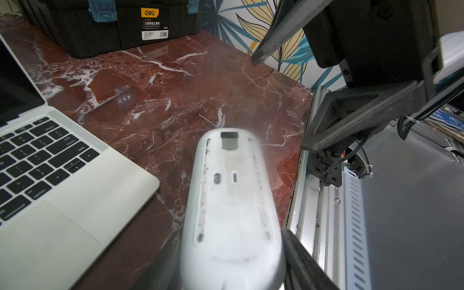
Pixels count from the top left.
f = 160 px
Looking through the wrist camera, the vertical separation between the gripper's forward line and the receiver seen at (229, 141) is 3 cm up.
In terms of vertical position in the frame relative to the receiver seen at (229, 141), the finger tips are further down.
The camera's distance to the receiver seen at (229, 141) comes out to 13 cm.
